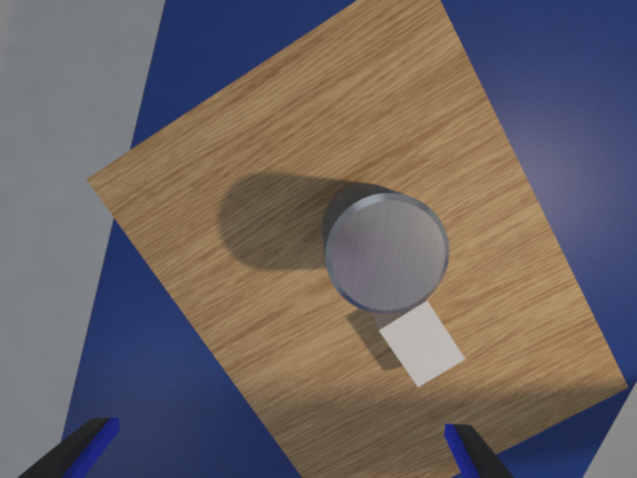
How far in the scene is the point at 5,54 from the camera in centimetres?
112.9

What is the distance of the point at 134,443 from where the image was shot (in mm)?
369

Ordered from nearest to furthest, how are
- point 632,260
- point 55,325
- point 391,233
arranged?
1. point 391,233
2. point 632,260
3. point 55,325

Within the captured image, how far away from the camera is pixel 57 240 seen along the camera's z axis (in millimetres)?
1244

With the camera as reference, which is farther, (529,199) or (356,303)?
(529,199)

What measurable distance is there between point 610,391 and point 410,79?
350mm

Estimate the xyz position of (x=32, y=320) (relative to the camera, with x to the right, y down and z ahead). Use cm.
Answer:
(-99.1, 28.1, 129.9)

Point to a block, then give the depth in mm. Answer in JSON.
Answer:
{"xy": [419, 342], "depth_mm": 310}

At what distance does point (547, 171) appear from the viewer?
0.320 metres

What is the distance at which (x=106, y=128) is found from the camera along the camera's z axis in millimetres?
1175

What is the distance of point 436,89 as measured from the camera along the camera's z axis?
1.000 feet

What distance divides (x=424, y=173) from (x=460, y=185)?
1.29 inches

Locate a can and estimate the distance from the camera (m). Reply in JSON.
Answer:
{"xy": [383, 248], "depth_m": 0.218}

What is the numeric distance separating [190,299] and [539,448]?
372mm

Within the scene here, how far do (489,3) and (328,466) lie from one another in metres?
0.437

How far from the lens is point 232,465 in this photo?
37.5 cm

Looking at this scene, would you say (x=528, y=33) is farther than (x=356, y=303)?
Yes

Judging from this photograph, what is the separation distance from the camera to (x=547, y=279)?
338 mm

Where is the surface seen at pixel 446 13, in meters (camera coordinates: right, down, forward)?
(0.100, -0.176, 0.294)
